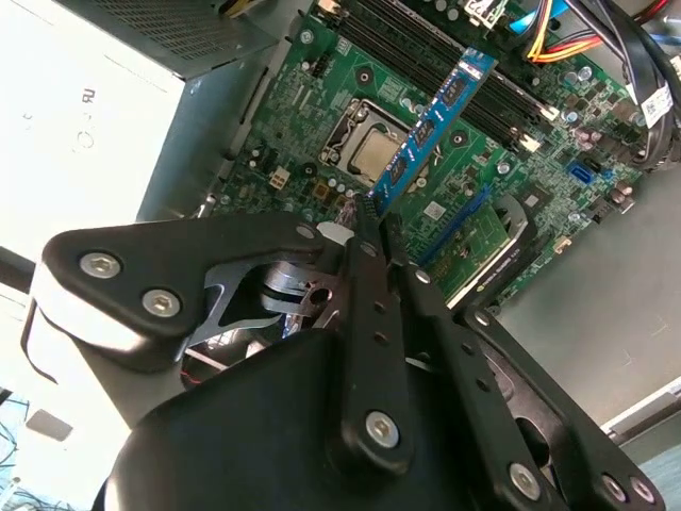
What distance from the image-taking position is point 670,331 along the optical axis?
0.718ft

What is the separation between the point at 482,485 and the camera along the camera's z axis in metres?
0.067

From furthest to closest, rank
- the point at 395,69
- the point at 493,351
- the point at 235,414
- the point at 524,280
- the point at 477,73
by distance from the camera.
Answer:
1. the point at 524,280
2. the point at 395,69
3. the point at 477,73
4. the point at 493,351
5. the point at 235,414

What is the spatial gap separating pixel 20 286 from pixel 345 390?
190 mm

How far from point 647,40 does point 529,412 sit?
0.624ft

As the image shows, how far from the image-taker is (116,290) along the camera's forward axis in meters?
0.072

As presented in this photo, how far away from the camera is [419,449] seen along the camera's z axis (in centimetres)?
7.3

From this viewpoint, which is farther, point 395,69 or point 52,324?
point 395,69

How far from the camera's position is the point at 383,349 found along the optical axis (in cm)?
8.4

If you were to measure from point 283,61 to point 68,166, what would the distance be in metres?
0.156

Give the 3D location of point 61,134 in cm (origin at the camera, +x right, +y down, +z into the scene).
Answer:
(-10.6, -4.5, 15.9)

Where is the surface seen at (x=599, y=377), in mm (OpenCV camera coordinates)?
(151, 73, 242)

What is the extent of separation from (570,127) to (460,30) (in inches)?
3.83

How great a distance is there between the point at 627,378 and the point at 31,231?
0.304m

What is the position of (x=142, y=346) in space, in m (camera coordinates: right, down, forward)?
(-0.033, 0.016, 0.070)

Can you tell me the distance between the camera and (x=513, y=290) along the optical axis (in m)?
0.342

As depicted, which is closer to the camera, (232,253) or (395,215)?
(232,253)

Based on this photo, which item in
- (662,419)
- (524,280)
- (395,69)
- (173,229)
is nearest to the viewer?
(173,229)

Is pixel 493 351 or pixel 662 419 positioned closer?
pixel 493 351

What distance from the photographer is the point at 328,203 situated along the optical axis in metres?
0.318

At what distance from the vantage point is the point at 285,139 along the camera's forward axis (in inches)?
11.72

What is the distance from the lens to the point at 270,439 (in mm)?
64

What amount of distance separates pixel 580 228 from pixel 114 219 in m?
0.303
